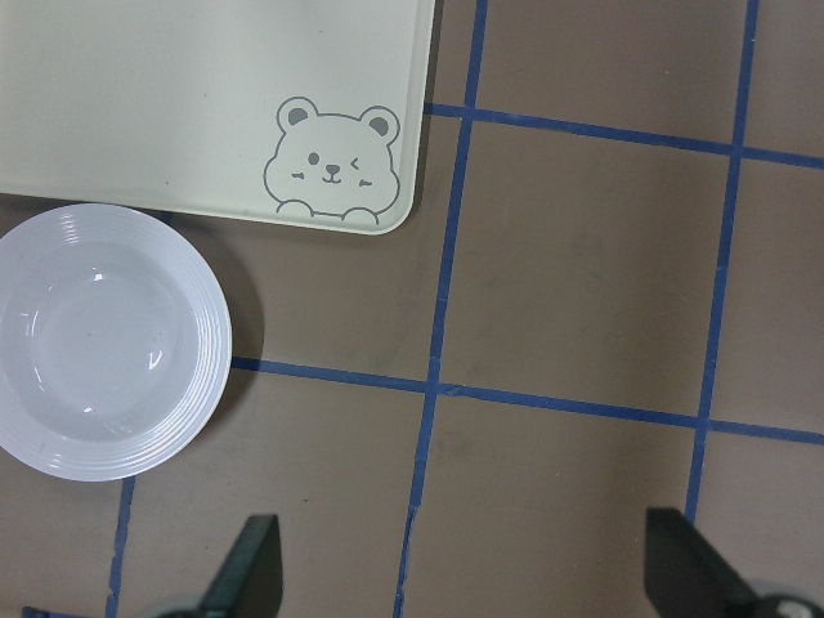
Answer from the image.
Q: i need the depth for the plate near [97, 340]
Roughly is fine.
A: About 506 mm.
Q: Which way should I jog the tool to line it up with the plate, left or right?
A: Left.
